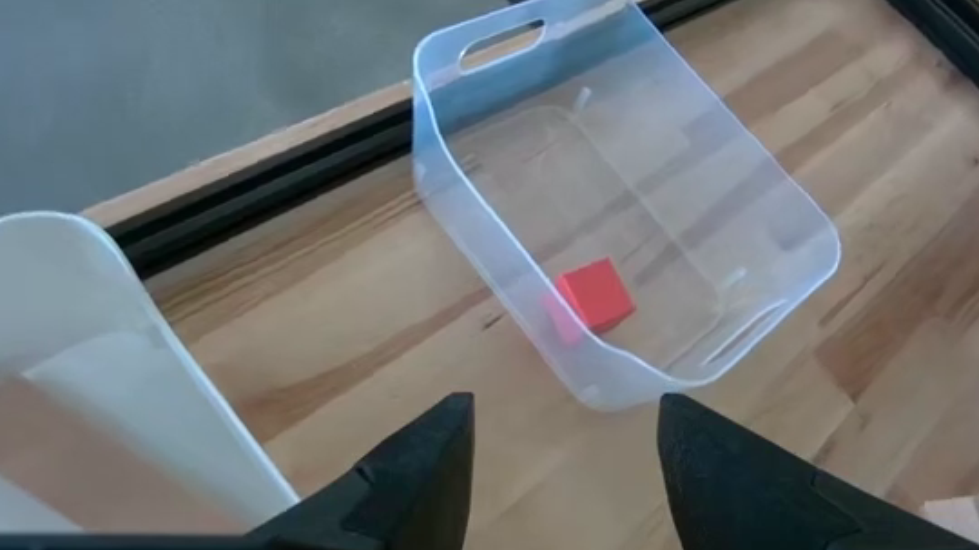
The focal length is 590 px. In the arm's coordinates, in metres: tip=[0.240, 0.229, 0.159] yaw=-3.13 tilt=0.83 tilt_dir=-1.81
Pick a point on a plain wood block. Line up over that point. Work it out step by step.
Plain wood block: pixel (978, 518)
Going straight down, the gripper lands at: (443, 529)
Gap right in the picture ≈ 0.282 m
Gap up in the picture ≈ 0.010 m
Picture right, in the arm's axes = (cos(yaw), sin(yaw)) = (cos(-3.13), sin(-3.13)) = (-1.000, -0.012)
Picture up, in the arm's axes = (-sin(yaw), cos(yaw)) = (0.012, -1.000)
Move = gap right × picture right + gap up × picture up = 0.282 × (-1.000, -0.012) + 0.010 × (0.012, -1.000) = (-0.282, -0.013) m
New position = tip + move = (0.240, 0.229) + (-0.282, -0.013) = (-0.042, 0.216) m
Distance to move = √((-0.282)² + (-0.013)²) = 0.282 m
Already lined up (within 0.02 m)? 0.282 ≥ 0.02, so no
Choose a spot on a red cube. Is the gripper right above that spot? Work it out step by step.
Red cube: pixel (591, 296)
Going straight down, the gripper lands at: (443, 529)
Gap right in the picture ≈ 0.063 m
Gap up in the picture ≈ 0.108 m
Picture right, in the arm's axes = (cos(yaw), sin(yaw)) = (cos(-3.13), sin(-3.13)) = (-1.000, -0.012)
Picture up, in the arm's axes = (-sin(yaw), cos(yaw)) = (0.012, -1.000)
Move = gap right × picture right + gap up × picture up = 0.063 × (-1.000, -0.012) + 0.108 × (0.012, -1.000) = (-0.062, -0.109) m
New position = tip + move = (0.240, 0.229) + (-0.062, -0.109) = (0.178, 0.120) m
Distance to move = √((-0.062)² + (-0.109)²) = 0.125 m
Lined up (within 0.02 m)? 0.125 ≥ 0.02, so no
